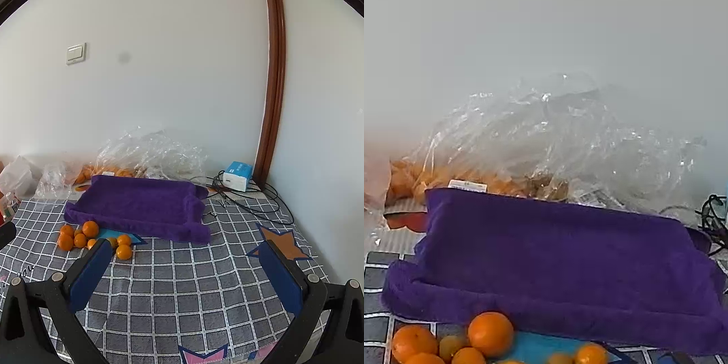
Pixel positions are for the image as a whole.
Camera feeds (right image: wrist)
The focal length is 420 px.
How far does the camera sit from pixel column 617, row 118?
67.7 centimetres
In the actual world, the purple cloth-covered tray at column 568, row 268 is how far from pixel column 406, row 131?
34.8 centimetres
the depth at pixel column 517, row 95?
57.0 centimetres
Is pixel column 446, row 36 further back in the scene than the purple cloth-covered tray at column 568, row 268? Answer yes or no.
Yes
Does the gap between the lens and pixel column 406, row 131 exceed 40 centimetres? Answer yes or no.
Yes
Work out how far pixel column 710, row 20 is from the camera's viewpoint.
65.8 centimetres
